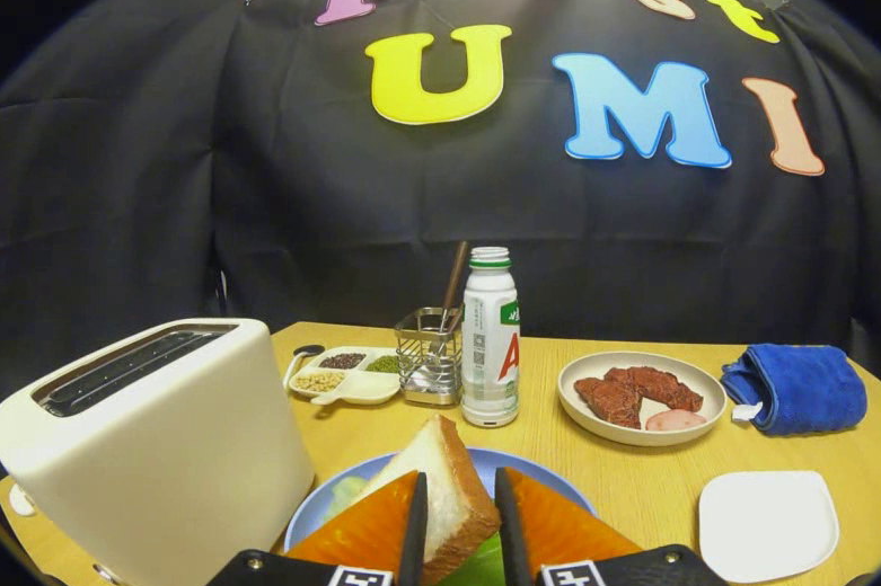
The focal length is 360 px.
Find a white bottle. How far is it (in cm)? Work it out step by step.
Location: (492, 305)
Endpoints: (463, 336), (518, 336)
Size in the image = 518 - 463 = 55 px
Physical size ≈ 5.6 cm
Distance from the camera = focal length * physical size / size in the image = 360 * 5.6 / 55 = 36.7 cm
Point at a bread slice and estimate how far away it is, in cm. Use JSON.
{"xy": [463, 523], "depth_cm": 10.3}
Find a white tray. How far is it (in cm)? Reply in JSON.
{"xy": [367, 388], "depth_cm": 47.2}
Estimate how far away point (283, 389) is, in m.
0.24
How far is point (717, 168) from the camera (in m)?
0.54
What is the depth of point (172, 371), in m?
0.14
